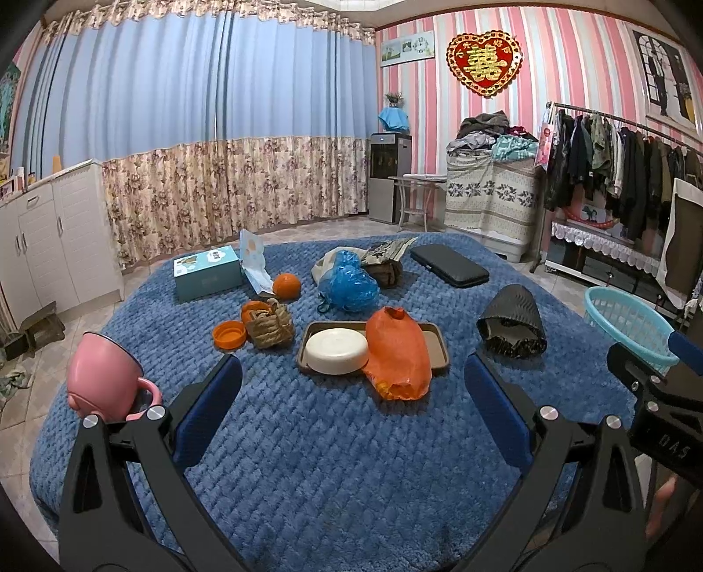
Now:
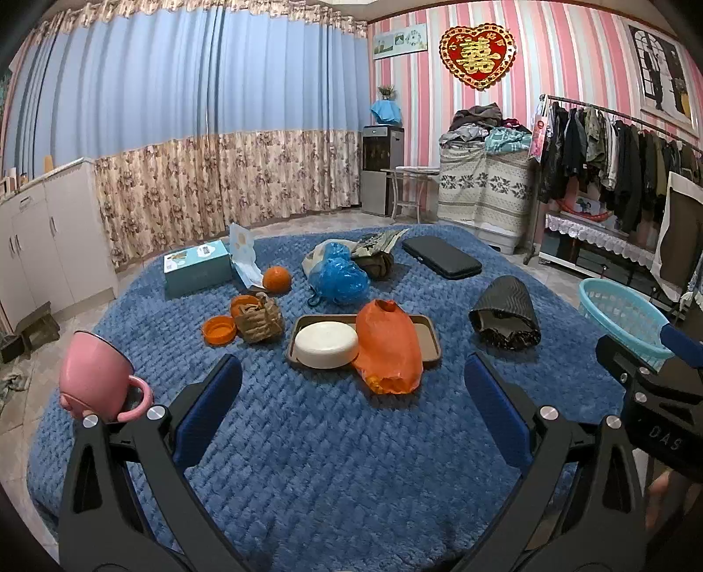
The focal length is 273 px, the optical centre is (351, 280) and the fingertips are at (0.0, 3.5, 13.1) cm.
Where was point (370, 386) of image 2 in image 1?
[380, 392]
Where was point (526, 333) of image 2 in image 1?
[532, 341]
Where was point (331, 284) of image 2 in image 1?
[341, 292]
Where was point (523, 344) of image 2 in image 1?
[529, 352]
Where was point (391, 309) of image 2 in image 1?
[400, 317]
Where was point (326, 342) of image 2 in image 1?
[336, 348]
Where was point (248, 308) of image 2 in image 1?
[259, 313]
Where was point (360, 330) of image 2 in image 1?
[369, 337]
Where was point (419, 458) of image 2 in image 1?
[427, 463]
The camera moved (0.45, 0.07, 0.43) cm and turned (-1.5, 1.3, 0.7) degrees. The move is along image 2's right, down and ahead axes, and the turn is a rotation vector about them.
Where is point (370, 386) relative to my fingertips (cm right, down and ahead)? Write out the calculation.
In image 1: (380, 392)
Lens distortion: small
With the camera's turn undone = (380, 392) rotated by (1.5, -1.3, -0.7) degrees = (375, 383)
Parallax in x = 375 - 370 = 5 px, too small to triangulate
Estimated depth ≈ 20.9 cm
Right of the camera ≈ 1.5 cm
Down from the camera ≈ 8.6 cm
Offset = (right, down, depth) - fingertips = (1.5, 8.6, 20.9) - (0.0, 3.5, 13.1) = (1.5, 5.1, 7.8) cm
If I closed now, would that point be between the fingertips? no
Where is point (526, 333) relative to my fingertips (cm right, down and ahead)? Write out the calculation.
In image 1: (532, 341)
Lens distortion: too large to triangulate
Estimated depth ≈ 25.2 cm
Right of the camera ≈ 19.3 cm
Down from the camera ≈ 5.9 cm
Offset = (right, down, depth) - fingertips = (19.3, 5.9, 25.2) - (0.0, 3.5, 13.1) = (19.3, 2.4, 12.1) cm
If I closed now, would that point be between the fingertips? no
